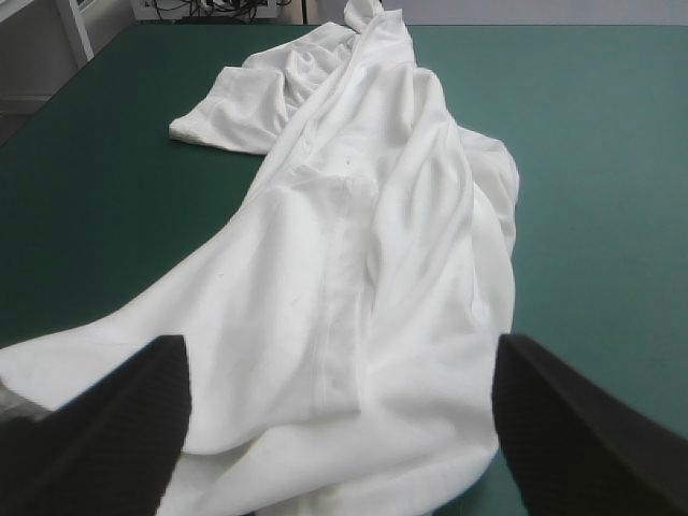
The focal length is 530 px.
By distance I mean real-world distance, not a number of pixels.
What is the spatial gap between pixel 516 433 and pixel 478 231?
0.755 ft

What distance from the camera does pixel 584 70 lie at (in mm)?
545

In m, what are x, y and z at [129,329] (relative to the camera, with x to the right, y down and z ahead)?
(-0.109, 0.051, 0.278)

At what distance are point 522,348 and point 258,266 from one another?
21.7cm

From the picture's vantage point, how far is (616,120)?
46.4 cm

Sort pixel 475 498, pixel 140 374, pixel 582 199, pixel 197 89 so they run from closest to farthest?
1. pixel 140 374
2. pixel 475 498
3. pixel 582 199
4. pixel 197 89

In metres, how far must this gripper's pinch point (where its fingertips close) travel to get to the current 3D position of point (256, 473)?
0.121

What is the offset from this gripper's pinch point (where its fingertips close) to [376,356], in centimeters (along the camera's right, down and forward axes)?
(1.6, 2.9, 13.9)

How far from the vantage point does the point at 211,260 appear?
12.31 inches

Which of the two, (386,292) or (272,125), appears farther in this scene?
(272,125)

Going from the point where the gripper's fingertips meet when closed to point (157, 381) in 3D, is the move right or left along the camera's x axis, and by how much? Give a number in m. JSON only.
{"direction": "left", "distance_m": 0.036}

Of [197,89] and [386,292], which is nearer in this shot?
[386,292]

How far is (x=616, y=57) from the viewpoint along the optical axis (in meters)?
0.567

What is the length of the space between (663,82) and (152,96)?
1.629 ft

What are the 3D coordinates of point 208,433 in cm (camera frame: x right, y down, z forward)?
(-5.9, 9.1, 24.1)

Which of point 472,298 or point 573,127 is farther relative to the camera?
point 573,127

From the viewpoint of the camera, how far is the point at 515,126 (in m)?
0.461

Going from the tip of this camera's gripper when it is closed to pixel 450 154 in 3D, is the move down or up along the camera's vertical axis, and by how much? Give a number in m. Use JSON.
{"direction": "up", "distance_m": 0.085}

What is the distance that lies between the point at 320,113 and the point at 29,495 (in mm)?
404

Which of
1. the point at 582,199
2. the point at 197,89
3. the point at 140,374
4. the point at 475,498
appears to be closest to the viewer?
the point at 140,374

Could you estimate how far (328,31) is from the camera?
60.9 cm

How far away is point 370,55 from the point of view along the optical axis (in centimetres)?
52.5

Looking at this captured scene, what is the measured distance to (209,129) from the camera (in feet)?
1.516

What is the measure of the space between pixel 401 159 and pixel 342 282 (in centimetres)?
10.9

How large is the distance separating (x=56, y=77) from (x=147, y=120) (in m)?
1.890

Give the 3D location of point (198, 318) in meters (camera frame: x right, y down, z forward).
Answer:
(-0.074, 0.046, 0.281)

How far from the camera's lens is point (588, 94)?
505mm
